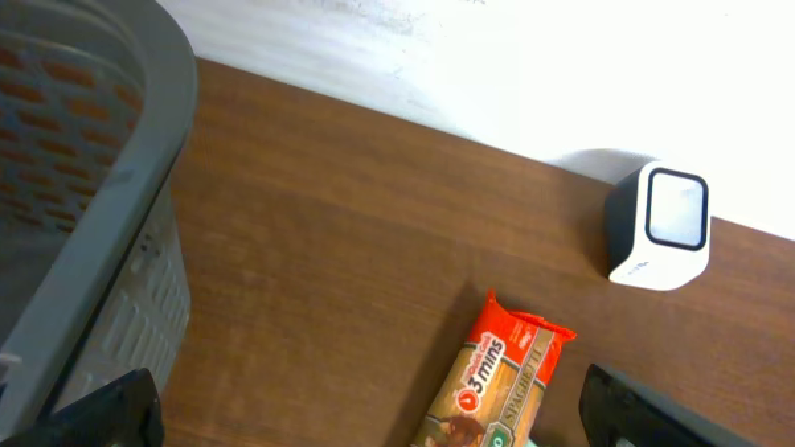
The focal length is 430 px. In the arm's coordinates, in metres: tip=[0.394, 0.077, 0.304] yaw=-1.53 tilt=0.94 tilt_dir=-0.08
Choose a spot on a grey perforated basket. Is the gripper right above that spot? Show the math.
Grey perforated basket: at (73, 70)
Where the gripper would land: (308, 442)
Offset right in the picture: about -0.143 m
Offset up in the picture: about 0.163 m
Picture right, in the arm's axes = (cos(yaw), sin(yaw)) = (cos(-1.53), sin(-1.53)) = (0.041, -0.999)
Picture up, in the arm's axes = (-sin(yaw), cos(yaw)) = (0.999, 0.041)
Move = offset right * picture right + offset up * picture up = -0.143 * (0.041, -0.999) + 0.163 * (0.999, 0.041) = (0.157, 0.150) m
Goal = tip + move = (0.394, 0.077) + (0.157, 0.150) = (0.551, 0.227) m
Length of the move = sqrt(0.157^2 + 0.150^2) = 0.217 m
Lined up (within 0.02 m)? 0.217 >= 0.02, so no
